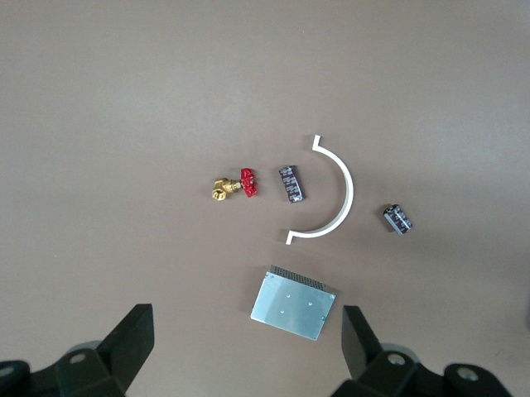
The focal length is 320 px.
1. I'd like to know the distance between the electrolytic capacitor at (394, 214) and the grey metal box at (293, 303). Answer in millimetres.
239mm
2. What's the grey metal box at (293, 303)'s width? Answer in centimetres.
12.9cm
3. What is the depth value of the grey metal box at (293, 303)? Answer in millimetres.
580mm
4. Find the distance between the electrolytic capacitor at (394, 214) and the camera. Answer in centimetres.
55.2cm
